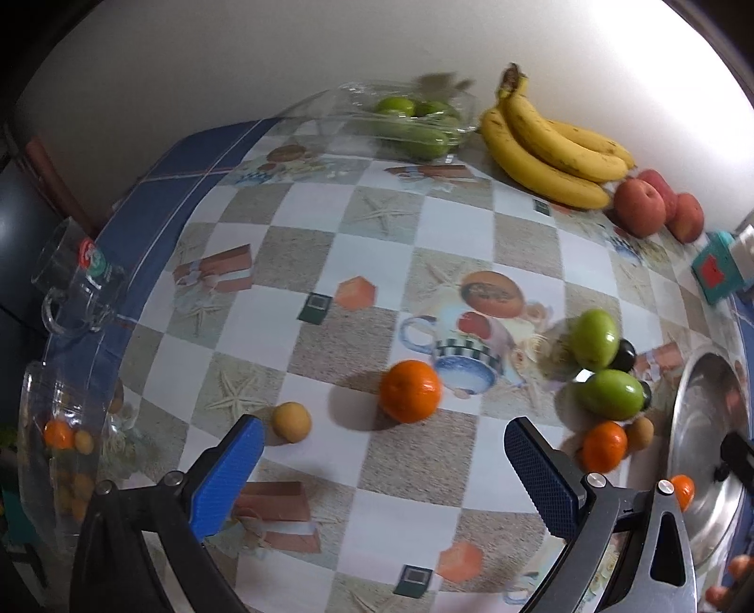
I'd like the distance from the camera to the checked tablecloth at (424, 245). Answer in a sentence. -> Measured from the camera, the checked tablecloth at (424, 245) is 0.231 m away.
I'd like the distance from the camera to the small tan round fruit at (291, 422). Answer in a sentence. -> Measured from the camera, the small tan round fruit at (291, 422) is 0.160 m away.
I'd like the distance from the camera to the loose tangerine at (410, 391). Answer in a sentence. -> Measured from the camera, the loose tangerine at (410, 391) is 0.155 m away.
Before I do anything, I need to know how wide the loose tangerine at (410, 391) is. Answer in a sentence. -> The estimated width of the loose tangerine at (410, 391) is 0.036 m.
